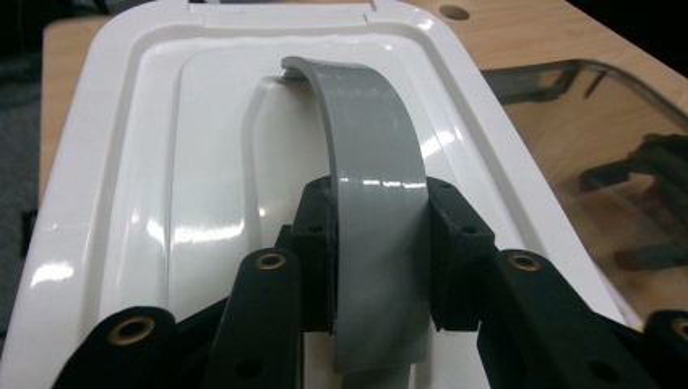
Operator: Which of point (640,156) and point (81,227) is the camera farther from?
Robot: point (640,156)
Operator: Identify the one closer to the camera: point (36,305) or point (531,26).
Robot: point (36,305)
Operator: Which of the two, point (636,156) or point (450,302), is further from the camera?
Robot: point (636,156)
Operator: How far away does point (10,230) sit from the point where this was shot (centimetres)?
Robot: 90.3
